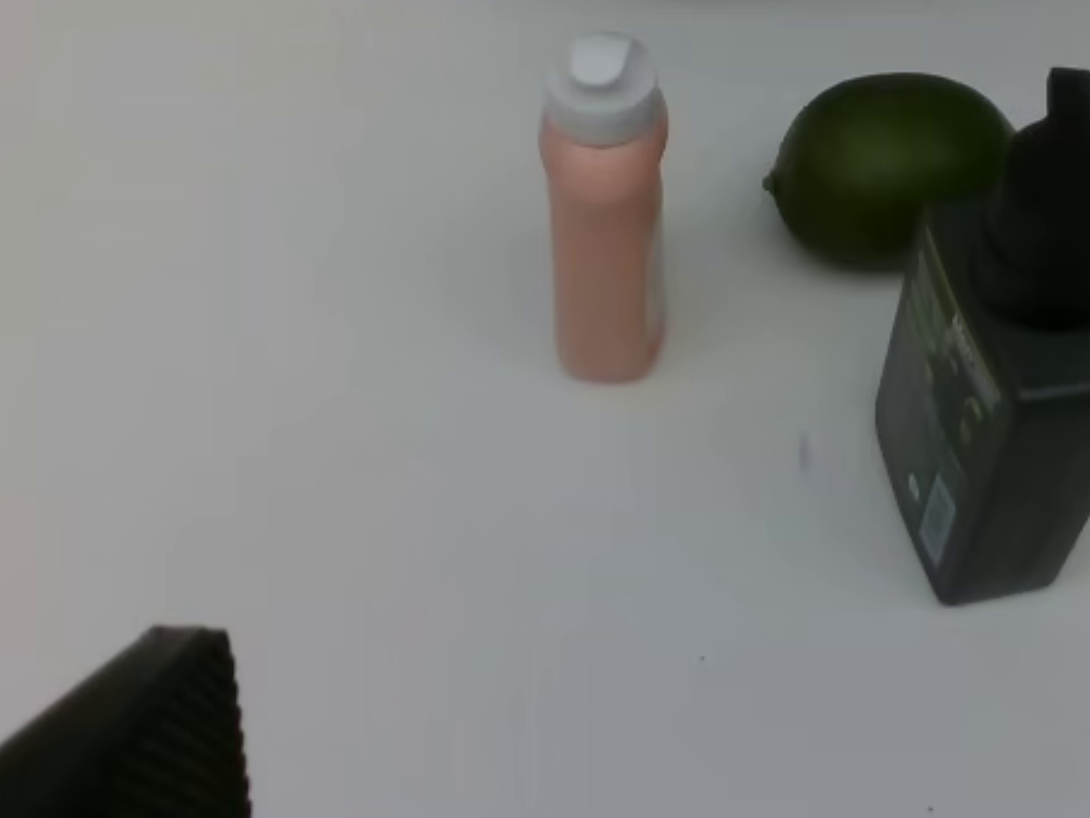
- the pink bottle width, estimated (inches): 1.2
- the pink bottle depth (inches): 15.0
